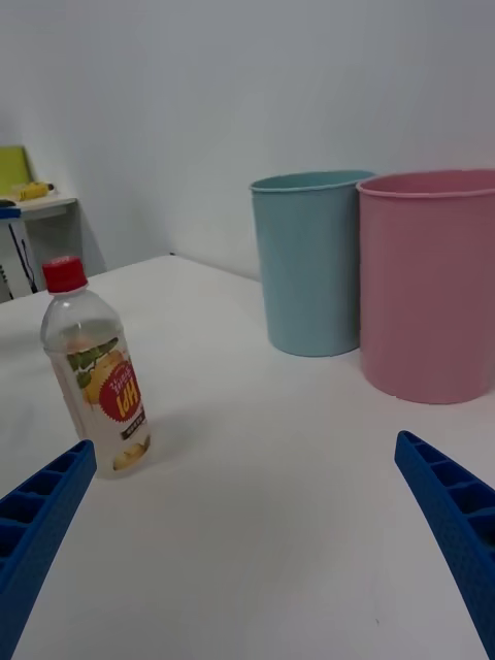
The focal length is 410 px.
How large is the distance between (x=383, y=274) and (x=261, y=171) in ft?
1.362

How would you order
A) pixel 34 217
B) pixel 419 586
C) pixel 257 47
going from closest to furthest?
1. pixel 419 586
2. pixel 257 47
3. pixel 34 217

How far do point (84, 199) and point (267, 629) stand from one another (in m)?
1.598

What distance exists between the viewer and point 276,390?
0.490m

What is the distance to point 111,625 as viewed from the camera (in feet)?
0.876

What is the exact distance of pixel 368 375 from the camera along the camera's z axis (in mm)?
485

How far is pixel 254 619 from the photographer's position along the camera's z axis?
262 mm

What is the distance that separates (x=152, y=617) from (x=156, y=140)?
3.235 feet

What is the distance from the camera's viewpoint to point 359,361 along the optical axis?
1.734ft

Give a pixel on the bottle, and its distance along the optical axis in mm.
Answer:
(95, 370), 336 mm

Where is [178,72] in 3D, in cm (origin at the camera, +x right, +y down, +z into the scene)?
(-13.1, -53.2, 81.9)

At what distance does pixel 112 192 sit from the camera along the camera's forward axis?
1.305 meters

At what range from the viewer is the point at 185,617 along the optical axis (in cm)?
26.7

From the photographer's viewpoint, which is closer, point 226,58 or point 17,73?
point 226,58

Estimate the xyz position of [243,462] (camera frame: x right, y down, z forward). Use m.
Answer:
(0.001, 0.124, 0.389)

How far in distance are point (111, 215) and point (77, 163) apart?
0.275 m

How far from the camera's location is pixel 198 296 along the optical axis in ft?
2.633

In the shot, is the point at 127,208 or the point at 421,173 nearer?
the point at 421,173
